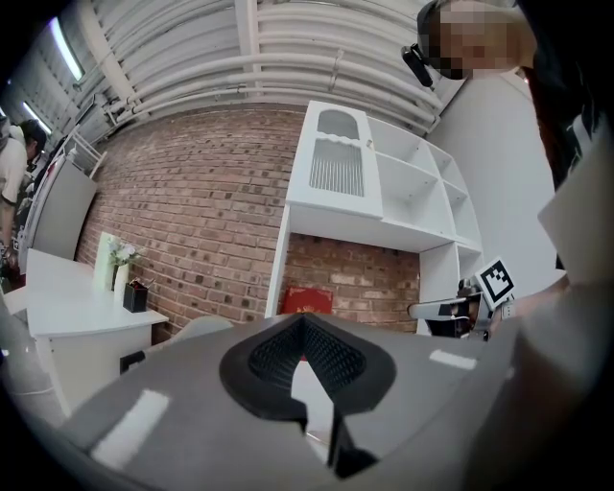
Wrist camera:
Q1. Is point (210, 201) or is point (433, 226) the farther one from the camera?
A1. Point (210, 201).

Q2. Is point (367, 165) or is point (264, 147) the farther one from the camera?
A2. Point (264, 147).

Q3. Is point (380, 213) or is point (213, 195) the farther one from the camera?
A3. Point (213, 195).

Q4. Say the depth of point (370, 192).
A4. About 432 mm.

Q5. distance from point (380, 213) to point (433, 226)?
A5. About 428 mm.

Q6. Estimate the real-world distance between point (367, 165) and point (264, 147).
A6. About 740 mm.

